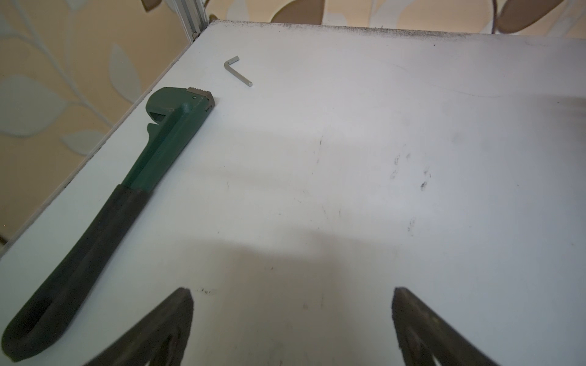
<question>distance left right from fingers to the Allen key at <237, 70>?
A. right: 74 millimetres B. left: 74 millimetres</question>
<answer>B</answer>
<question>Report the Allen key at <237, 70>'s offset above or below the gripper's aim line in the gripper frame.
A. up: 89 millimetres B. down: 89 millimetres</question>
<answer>A</answer>
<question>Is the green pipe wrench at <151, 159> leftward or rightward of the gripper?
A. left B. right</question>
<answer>A</answer>
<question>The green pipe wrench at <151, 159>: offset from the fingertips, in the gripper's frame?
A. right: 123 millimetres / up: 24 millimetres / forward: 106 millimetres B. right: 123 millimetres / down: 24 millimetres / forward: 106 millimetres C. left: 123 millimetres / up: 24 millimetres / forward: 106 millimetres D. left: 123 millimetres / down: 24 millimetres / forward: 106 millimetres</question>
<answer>C</answer>
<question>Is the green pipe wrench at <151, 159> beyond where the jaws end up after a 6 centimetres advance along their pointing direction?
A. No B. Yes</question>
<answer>B</answer>
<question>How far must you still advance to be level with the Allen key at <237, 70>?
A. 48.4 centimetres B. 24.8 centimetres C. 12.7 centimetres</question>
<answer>B</answer>
